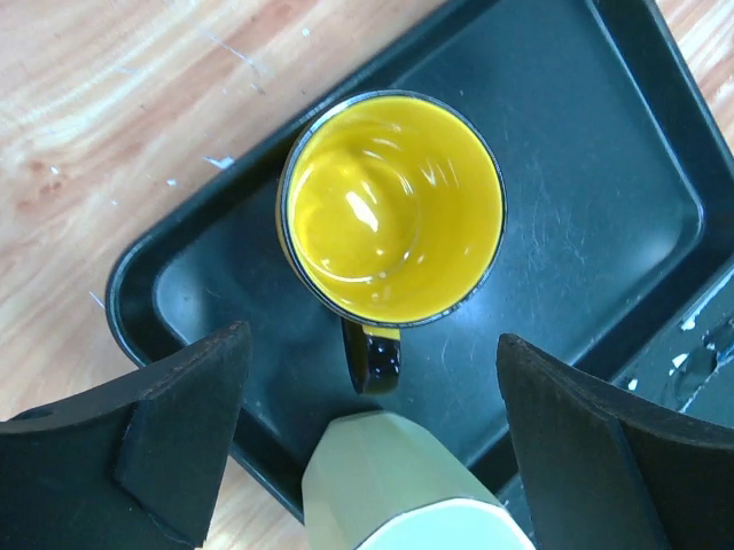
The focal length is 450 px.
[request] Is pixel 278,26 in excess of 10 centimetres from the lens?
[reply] yes
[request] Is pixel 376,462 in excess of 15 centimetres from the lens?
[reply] yes
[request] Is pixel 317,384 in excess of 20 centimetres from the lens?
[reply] yes
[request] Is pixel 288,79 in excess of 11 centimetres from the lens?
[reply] yes
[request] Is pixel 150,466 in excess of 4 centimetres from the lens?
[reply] yes
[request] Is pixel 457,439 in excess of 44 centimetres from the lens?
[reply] no
